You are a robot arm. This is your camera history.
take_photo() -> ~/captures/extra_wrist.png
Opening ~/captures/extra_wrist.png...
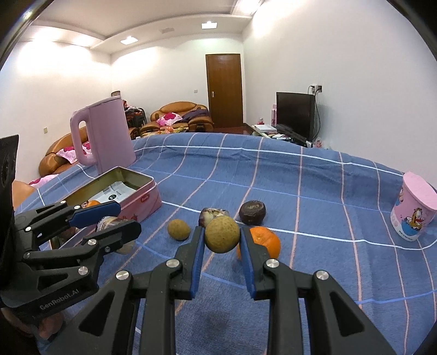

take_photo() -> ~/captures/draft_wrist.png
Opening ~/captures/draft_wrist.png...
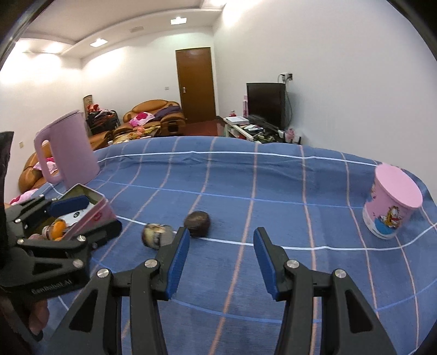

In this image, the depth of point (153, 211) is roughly 26.0 cm.
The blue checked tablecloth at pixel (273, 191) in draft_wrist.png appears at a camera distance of 27.7 cm.
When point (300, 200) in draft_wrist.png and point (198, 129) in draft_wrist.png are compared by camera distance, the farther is point (198, 129) in draft_wrist.png.
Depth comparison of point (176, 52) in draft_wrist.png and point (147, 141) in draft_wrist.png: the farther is point (176, 52) in draft_wrist.png.
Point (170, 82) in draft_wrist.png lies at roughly 342.7 cm from the camera.
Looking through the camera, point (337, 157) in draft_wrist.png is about 25.8 cm away.
